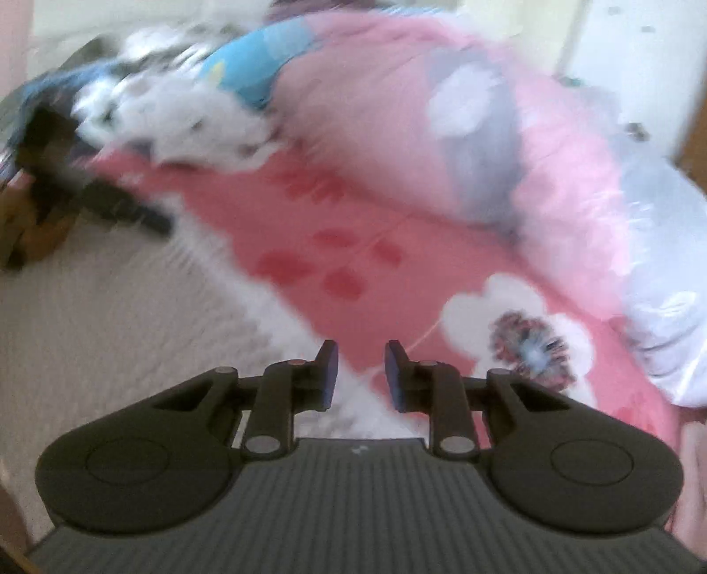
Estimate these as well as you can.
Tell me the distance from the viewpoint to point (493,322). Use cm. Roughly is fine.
Approximately 39 centimeters
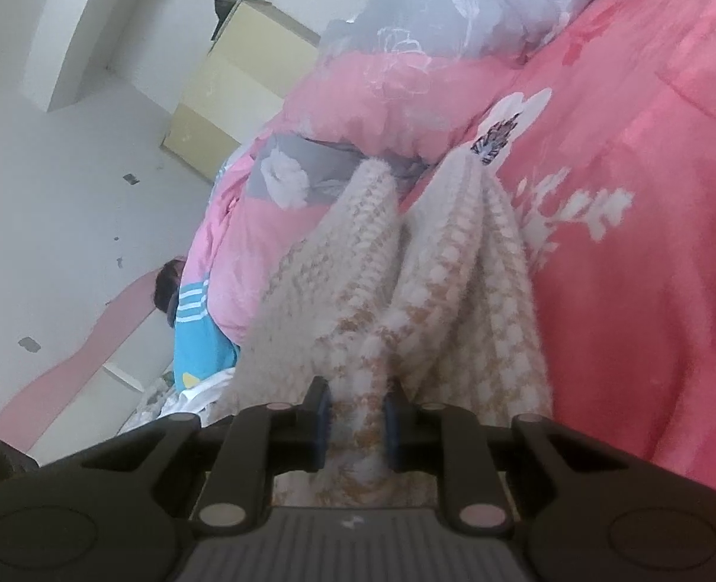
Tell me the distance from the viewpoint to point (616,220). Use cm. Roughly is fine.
Approximately 17 centimeters
